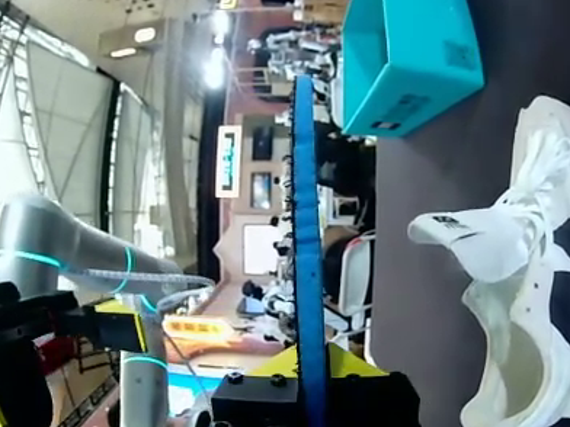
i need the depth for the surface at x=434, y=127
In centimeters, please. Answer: 50 centimeters
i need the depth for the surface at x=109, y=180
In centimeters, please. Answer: 603 centimeters
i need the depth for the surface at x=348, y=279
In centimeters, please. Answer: 143 centimeters
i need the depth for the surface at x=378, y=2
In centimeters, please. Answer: 53 centimeters
